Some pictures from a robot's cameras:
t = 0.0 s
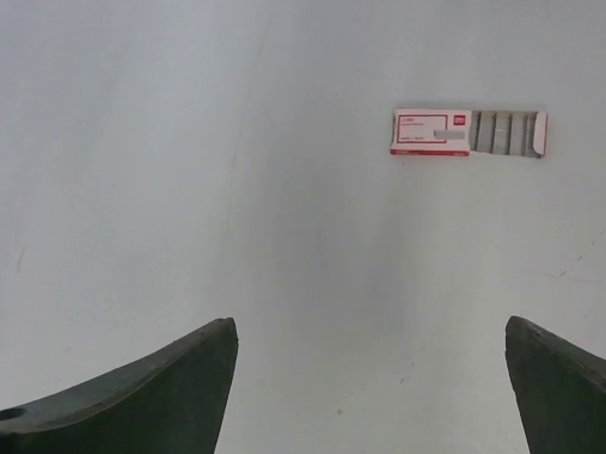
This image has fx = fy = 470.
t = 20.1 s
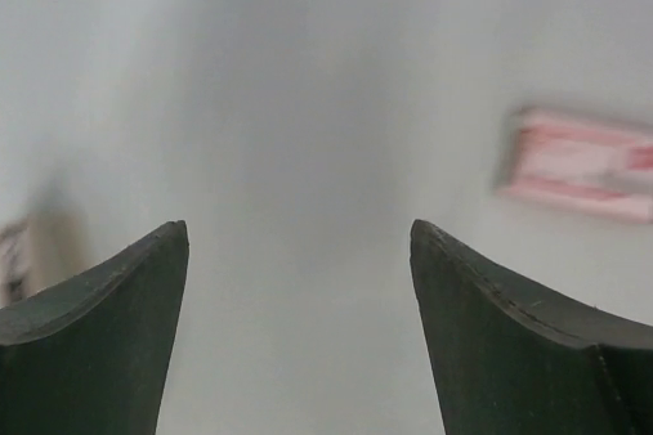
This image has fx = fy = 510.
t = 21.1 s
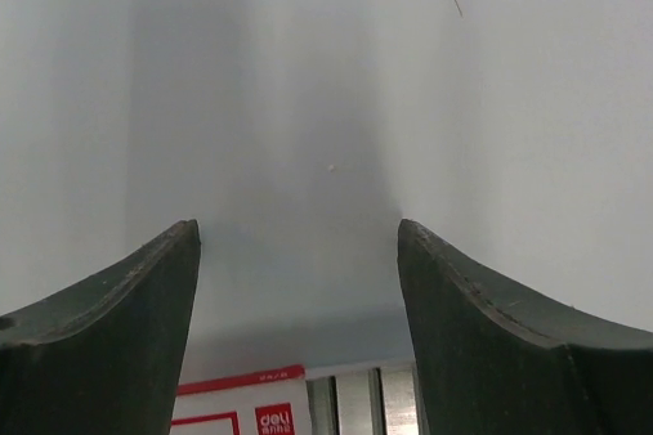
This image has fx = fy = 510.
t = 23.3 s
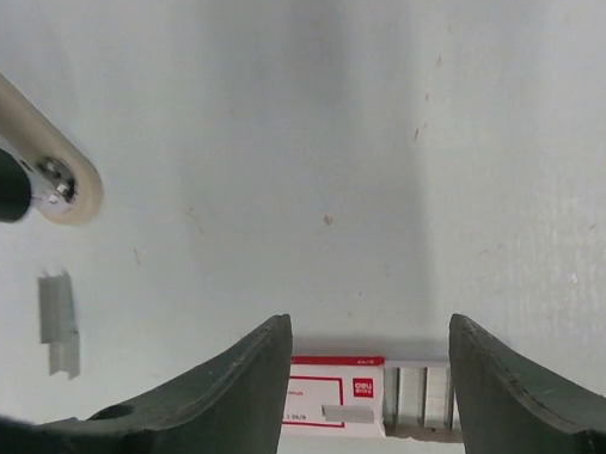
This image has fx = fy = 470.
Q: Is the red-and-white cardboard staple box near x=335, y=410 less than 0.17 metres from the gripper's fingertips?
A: yes
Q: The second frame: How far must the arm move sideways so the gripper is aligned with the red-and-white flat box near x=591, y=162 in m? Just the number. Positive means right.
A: 0.135
